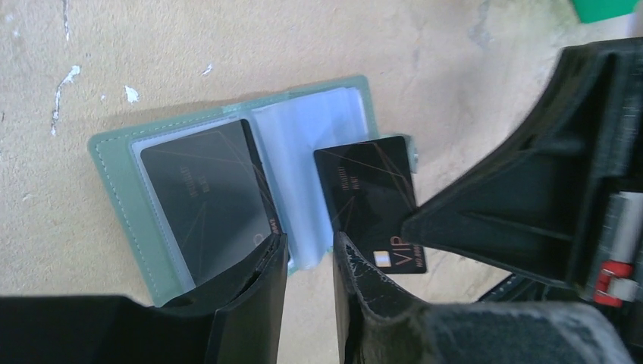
In this image, how far are the gripper's fingertips from the open card holder at (114,178)?
A. 4 inches
B. 1 inch
C. 2 inches
Answer: A
Please say if the black credit card at (368,186) is on the left or right of the tool.
A. left
B. right
Answer: B
